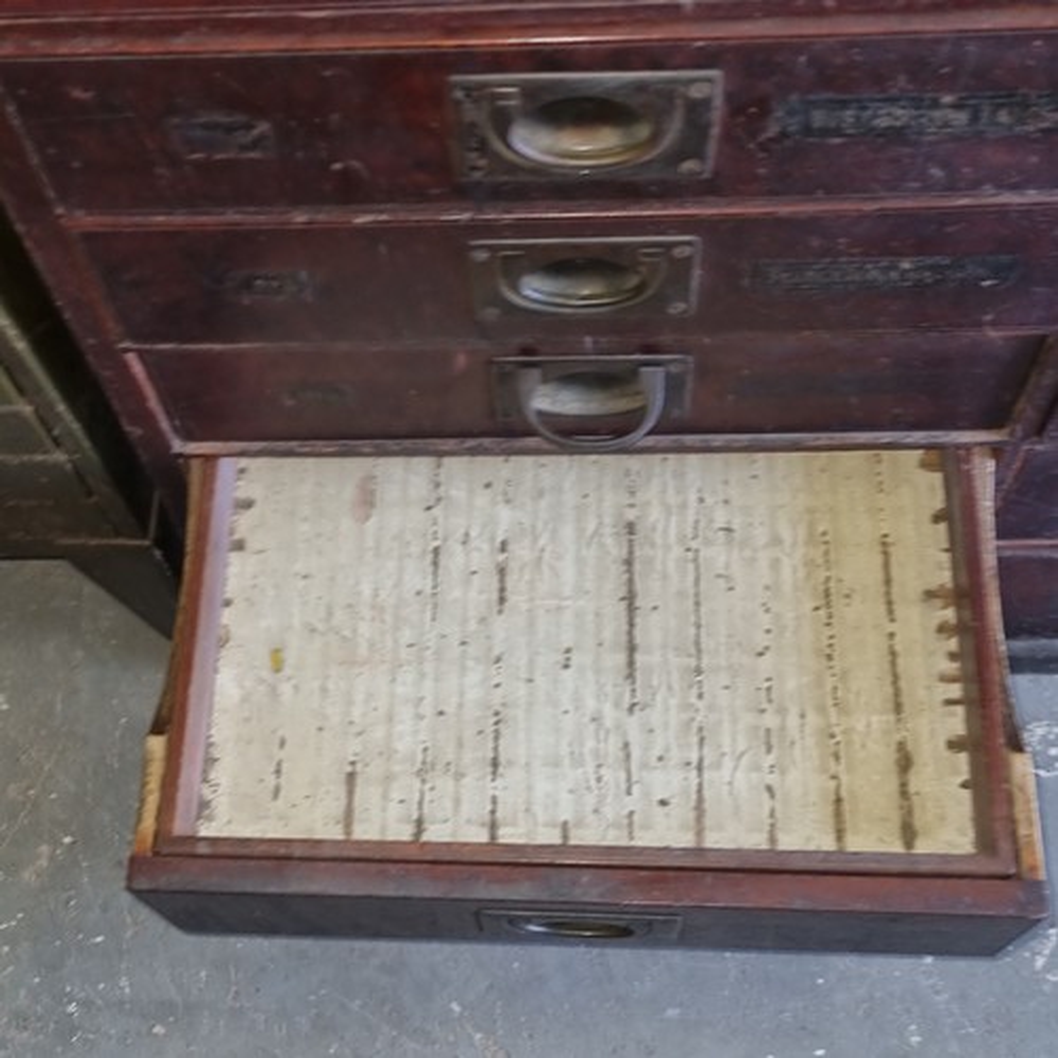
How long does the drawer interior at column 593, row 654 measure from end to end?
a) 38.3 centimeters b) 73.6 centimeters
a
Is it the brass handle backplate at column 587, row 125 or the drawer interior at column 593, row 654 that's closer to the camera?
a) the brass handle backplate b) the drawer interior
a
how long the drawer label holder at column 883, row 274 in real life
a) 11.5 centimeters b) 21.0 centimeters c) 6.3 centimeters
a
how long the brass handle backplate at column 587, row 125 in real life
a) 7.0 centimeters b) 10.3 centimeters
b
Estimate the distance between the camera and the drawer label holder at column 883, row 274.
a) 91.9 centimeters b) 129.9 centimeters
a
